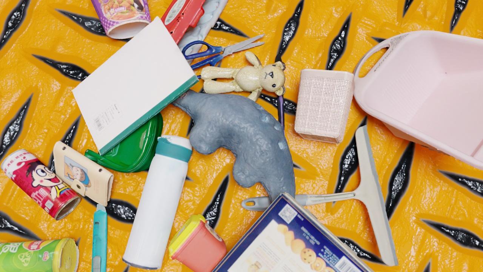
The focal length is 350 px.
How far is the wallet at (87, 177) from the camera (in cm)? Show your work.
Edge pixels: (53, 156), (111, 191)
Physical span parallel to the image plane: about 11.8 cm
Span in pixels = sqrt((111 - 53)^2 + (191 - 156)^2) = 68 px
Depth = focal length * physical span / span in pixels = 350 * 11.8 / 68 = 60.7 cm
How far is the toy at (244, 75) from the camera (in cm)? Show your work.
Edge pixels: (202, 68), (284, 82)
Physical span parallel to the image plane: about 15.3 cm
Span in pixels = sqrt((284 - 202)^2 + (82 - 68)^2) = 83 px
Depth = focal length * physical span / span in pixels = 350 * 15.3 / 83 = 64.5 cm
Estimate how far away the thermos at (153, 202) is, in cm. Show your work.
Edge pixels: (177, 136), (140, 268)
Physical span parallel to the image plane: about 23.8 cm
Span in pixels = sqrt((177 - 140)^2 + (268 - 136)^2) = 137 px
Depth = focal length * physical span / span in pixels = 350 * 23.8 / 137 = 60.8 cm
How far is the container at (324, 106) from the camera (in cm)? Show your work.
Edge pixels: (328, 70), (319, 141)
Physical span parallel to the image plane: about 12.7 cm
Span in pixels = sqrt((328 - 319)^2 + (141 - 70)^2) = 72 px
Depth = focal length * physical span / span in pixels = 350 * 12.7 / 72 = 61.7 cm
